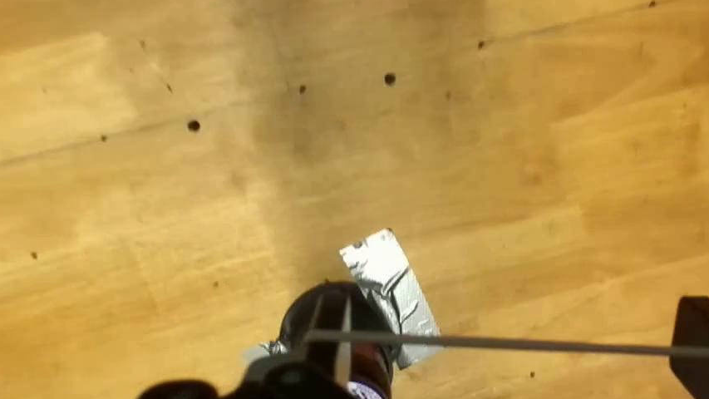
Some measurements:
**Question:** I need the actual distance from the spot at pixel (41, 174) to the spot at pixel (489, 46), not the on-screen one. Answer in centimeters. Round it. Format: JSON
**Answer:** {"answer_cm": 36}

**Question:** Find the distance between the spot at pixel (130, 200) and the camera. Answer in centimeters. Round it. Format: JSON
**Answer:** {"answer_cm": 50}

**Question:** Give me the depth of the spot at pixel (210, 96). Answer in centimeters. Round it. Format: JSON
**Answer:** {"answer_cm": 49}

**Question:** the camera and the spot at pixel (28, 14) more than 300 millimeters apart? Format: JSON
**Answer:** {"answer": true}

